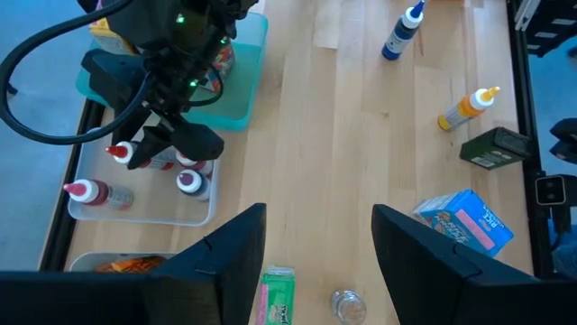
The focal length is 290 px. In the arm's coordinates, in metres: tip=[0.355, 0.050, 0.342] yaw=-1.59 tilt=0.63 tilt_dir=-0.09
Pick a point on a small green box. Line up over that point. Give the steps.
Small green box: at (499, 148)
Spot straight below the gripper: (287, 242)
Error right in the image ≈ 0.302 m
Error up in the image ≈ 0.128 m
Image right, in the arm's axes = (cos(yaw), sin(yaw)) = (cos(-1.59), sin(-1.59)) = (-0.019, -1.000)
Image up, in the arm's axes = (-sin(yaw), cos(yaw)) = (1.000, -0.019)
Move = error right × image right + error up × image up = 0.302 × (-0.019, -1.000) + 0.128 × (1.000, -0.019) = (0.122, -0.304) m
Target = tip + move = (0.355, 0.050) + (0.122, -0.304) = (0.477, -0.254) m
Distance to move = √(0.122² + (-0.304)²) = 0.328 m
Lined up to begin with (within 0.02 m)? 0.328 ≥ 0.02, so no
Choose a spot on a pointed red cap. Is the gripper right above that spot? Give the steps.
Pointed red cap: at (75, 189)
Spot straight below the gripper: (287, 242)
Error right in the image ≈ -0.255 m
Error up in the image ≈ 0.056 m
Image right, in the arm's axes = (cos(yaw), sin(yaw)) = (cos(-1.59), sin(-1.59)) = (-0.019, -1.000)
Image up, in the arm's axes = (-sin(yaw), cos(yaw)) = (1.000, -0.019)
Move = error right × image right + error up × image up = -0.255 × (-0.019, -1.000) + 0.056 × (1.000, -0.019) = (0.061, 0.254) m
Target = tip + move = (0.355, 0.050) + (0.061, 0.254) = (0.416, 0.304) m
Distance to move = √(0.061² + 0.254²) = 0.261 m
Lined up (within 0.02 m)? 0.261 ≥ 0.02, so no
